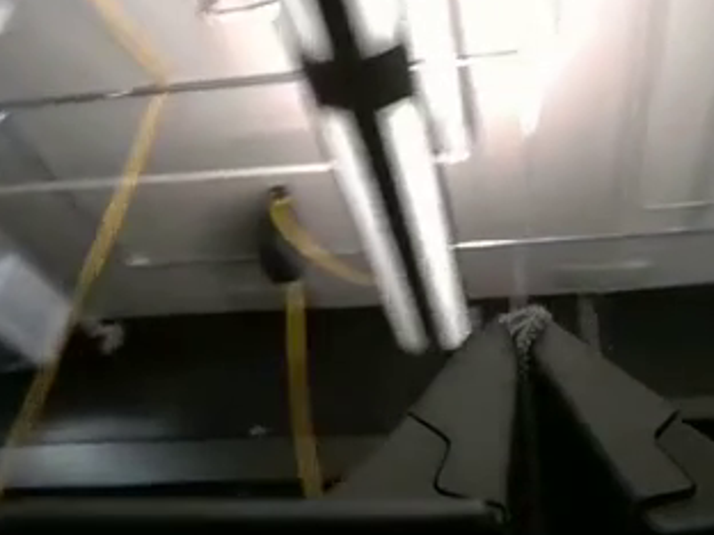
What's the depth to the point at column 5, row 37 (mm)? 2374 mm
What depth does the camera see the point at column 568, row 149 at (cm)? 268.7 cm
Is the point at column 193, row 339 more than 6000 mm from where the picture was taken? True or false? false
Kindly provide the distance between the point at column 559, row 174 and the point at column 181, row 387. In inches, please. 86.6 in
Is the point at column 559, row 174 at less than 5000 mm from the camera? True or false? true
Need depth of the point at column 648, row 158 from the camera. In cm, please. 269.0 cm
